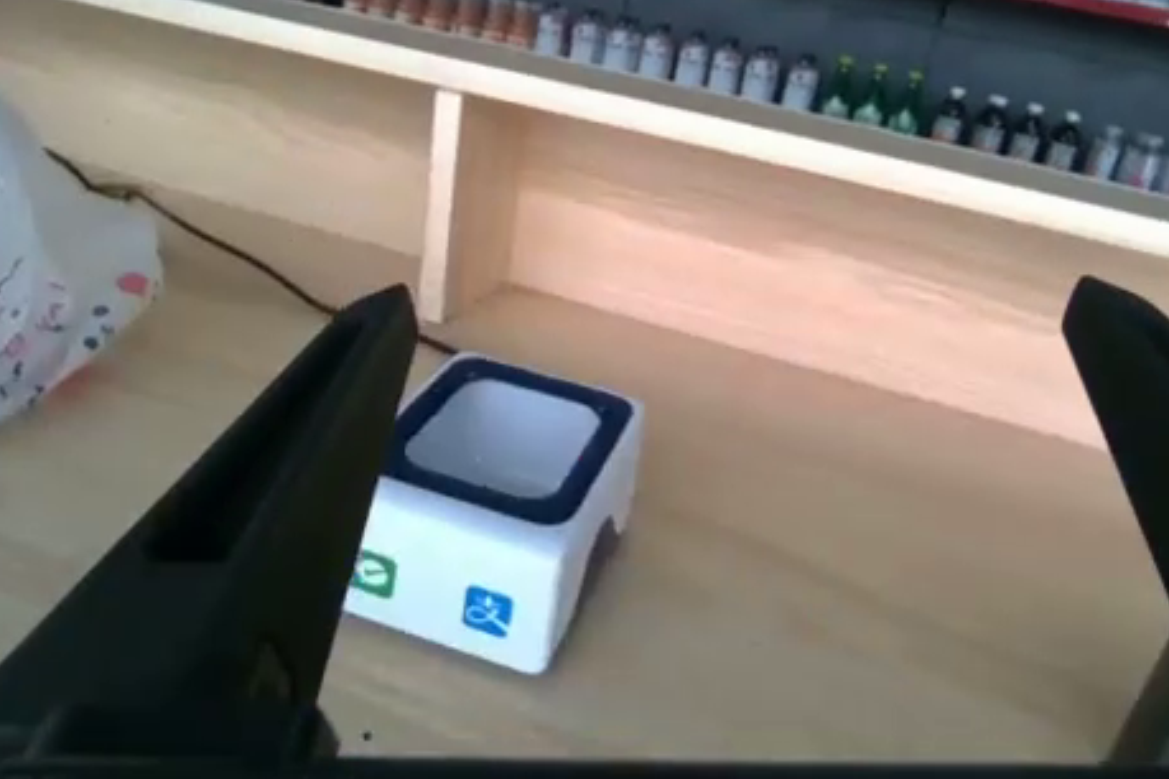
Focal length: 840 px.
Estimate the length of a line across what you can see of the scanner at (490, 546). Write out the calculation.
Actual span ≈ 12.5 cm
Endpoints: (461, 650), (538, 376)
Span in pixels = √((538 − 461)² + (650 − 376)²) = 285 px
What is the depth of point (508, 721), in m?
0.296
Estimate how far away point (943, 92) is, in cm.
203.6
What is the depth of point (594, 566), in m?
0.373
